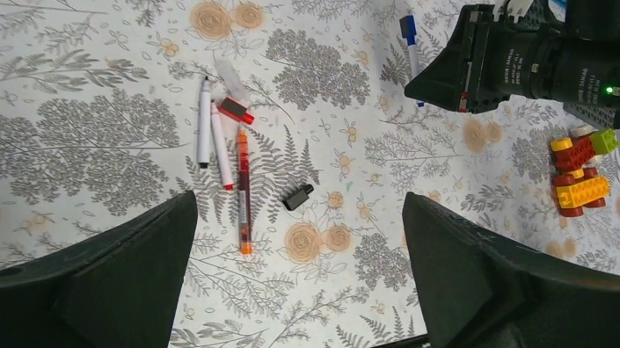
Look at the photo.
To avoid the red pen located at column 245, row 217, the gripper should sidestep right.
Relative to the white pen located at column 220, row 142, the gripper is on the right.
